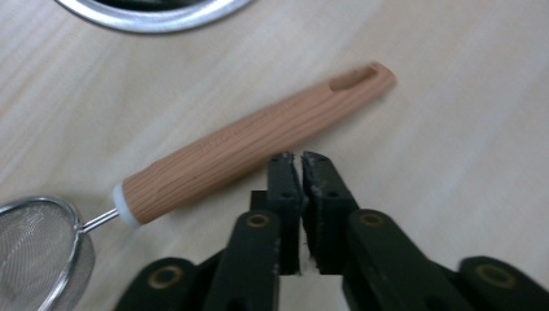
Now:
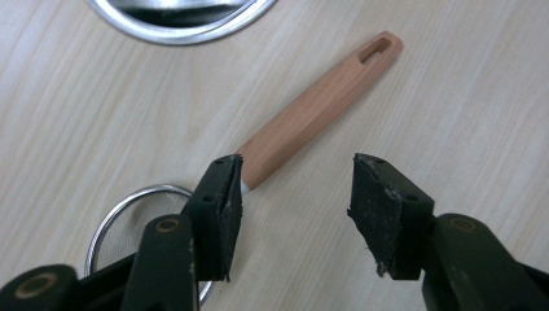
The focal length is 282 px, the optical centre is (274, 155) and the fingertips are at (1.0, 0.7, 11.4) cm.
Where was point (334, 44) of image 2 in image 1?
[314, 69]
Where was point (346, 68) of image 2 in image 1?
[310, 92]
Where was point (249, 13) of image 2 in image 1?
[215, 8]
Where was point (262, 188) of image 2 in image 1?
[174, 217]
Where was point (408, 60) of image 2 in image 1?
[402, 104]
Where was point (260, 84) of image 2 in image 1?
[211, 100]
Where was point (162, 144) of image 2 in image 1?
[71, 149]
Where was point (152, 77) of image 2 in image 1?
[79, 63]
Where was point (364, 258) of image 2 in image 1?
out of view
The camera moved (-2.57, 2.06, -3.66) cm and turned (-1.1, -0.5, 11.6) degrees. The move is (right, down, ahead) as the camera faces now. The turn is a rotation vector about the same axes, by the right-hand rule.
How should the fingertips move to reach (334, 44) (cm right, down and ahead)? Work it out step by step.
Match in image 1: (314, 69)
Lens distortion: small
Without the rotation = (314, 69) rotated by (1.1, 0.5, -11.6) degrees = (298, 56)
Parallax in x = 298 − 334 = -36 px
Pixels from centre = 298 − 274 = 24 px
Depth = (focal length × move right − pixels from centre × move ahead) / parallax = (282 × (-2.57) − 24 × (-3.66)) / (-36) = (-724.74 − (-87.84)) / (-36) = -636.9 / (-36) = 17.7 cm
Right of the camera = (x − centre x) × depth / focal length = (334 − 274) × 17.7 / 282 = 3.8 cm
Down from the camera = (y − centre y) × depth / focal length = (44 − 155) × 17.7 / 282 = -7.0 cm
From the fingertips = (right, down, depth) − fingertips = (3.8, -7.0, 17.7) − (1.0, 0.7, 11.4) = (2.8, -7.7, 6.3) cm
Would the fingertips close on that exact spot? no
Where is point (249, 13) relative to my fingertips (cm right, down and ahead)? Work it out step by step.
Match in image 1: (215, 8)
Lens distortion: small
Without the rotation = (215, 8) rotated by (1.1, 0.5, -11.6) degrees = (188, 16)
Parallax in x = 188 − 249 = -61 px
Pixels from centre = 188 − 274 = -86 px
Depth = (focal length × move right − pixels from centre × move ahead) / parallax = (282 × (-2.57) − (-86) × (-3.66)) / (-61) = (-724.74 − 314.76) / (-61) = -1039.5 / (-61) = 17.0 cm
Right of the camera = (x − centre x) × depth / focal length = (249 − 274) × 17.0 / 282 = -1.5 cm
Down from the camera = (y − centre y) × depth / focal length = (13 − 155) × 17.0 / 282 = -8.6 cm
From the fingertips = (right, down, depth) − fingertips = (-1.5, -8.6, 17.0) − (1.0, 0.7, 11.4) = (-2.5, -9.3, 5.6) cm
Would the fingertips close on that exact spot? no
